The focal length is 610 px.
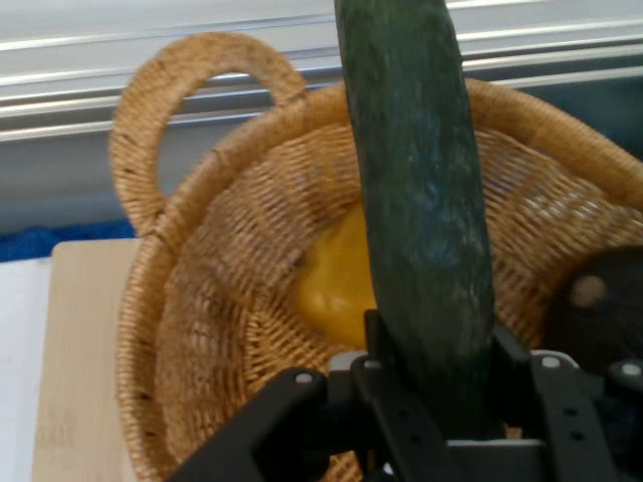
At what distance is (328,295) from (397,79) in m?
0.153

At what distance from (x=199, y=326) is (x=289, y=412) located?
17.5cm

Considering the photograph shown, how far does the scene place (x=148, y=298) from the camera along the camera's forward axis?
26.0cm

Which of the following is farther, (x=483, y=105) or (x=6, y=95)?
(x=6, y=95)

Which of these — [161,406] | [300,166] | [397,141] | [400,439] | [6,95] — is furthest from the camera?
[6,95]

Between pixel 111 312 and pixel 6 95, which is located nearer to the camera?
pixel 111 312

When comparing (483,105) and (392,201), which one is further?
(483,105)

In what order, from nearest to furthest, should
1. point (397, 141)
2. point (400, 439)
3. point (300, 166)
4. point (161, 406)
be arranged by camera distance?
point (400, 439), point (397, 141), point (161, 406), point (300, 166)

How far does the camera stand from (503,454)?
0.348 feet

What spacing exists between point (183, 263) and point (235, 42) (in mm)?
103

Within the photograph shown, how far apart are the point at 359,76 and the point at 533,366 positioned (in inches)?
3.09

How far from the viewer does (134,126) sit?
0.819ft

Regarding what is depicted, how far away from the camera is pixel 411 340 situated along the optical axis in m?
0.148

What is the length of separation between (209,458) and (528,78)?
408mm

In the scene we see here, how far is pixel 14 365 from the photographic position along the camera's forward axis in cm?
33.2

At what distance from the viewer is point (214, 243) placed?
0.975 ft

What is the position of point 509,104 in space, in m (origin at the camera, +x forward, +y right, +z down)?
(0.292, 0.089, -0.065)

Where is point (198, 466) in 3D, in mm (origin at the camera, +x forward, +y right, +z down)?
(103, -21, 38)

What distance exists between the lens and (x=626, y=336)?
24.1cm

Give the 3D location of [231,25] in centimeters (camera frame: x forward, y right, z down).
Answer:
(44.1, -6.5, -15.5)

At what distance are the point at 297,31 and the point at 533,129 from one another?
21.2 centimetres

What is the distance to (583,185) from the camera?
0.296 metres

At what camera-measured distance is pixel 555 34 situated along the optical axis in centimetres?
44.9
